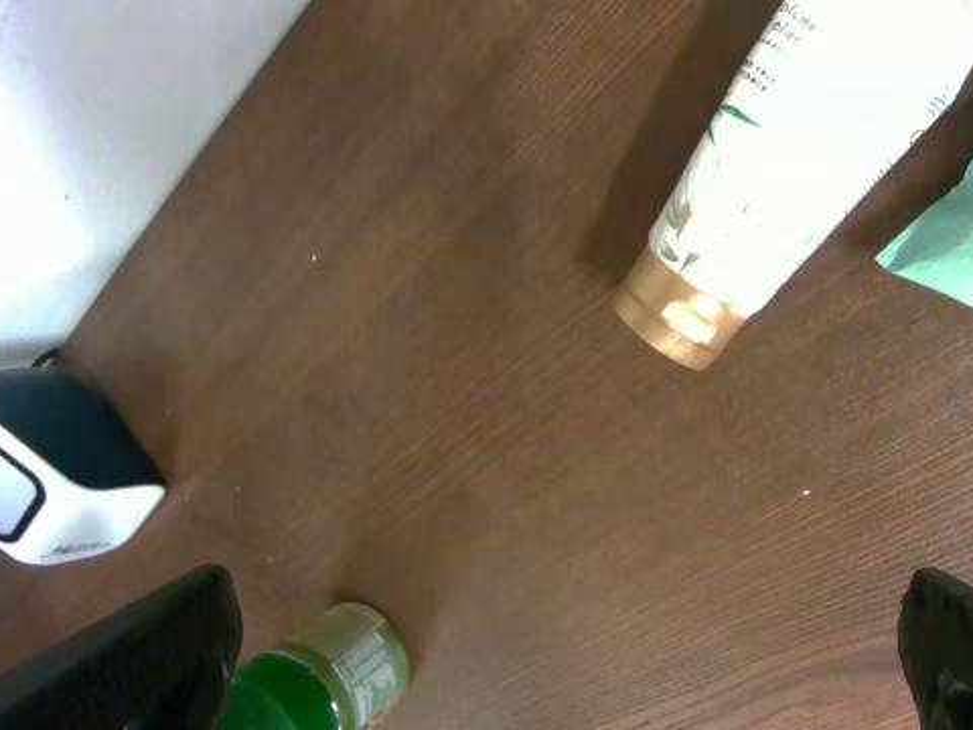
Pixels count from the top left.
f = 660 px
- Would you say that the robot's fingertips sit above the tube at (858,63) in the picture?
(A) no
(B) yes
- (A)
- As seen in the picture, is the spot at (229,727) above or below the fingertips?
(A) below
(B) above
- (A)
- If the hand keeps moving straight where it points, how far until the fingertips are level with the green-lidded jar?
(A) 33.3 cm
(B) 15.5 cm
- (B)
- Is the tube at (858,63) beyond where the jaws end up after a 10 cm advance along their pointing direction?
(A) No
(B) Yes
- (B)
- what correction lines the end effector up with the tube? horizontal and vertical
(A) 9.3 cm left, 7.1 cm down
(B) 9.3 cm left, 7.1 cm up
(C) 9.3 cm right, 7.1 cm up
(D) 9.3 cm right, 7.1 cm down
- (C)
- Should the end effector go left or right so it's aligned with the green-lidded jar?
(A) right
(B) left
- (B)
